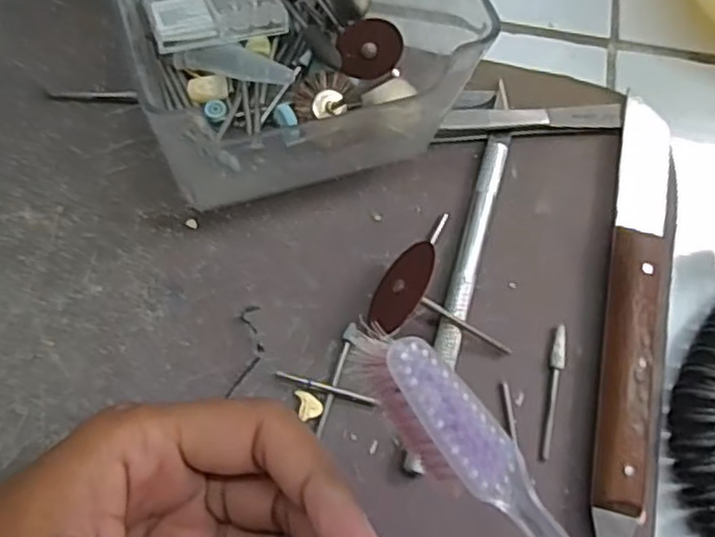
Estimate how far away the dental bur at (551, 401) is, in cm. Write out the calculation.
Endpoints: (561, 324), (547, 460)
Real size ≈ 4.5 cm
Apparent size = sqrt((561 - 547)^2 + (460 - 324)^2) = 137 px
Focal length ≈ 690 px
Depth = focal length * real size / apparent size = 690 * 4.5 / 137 = 22.7 cm
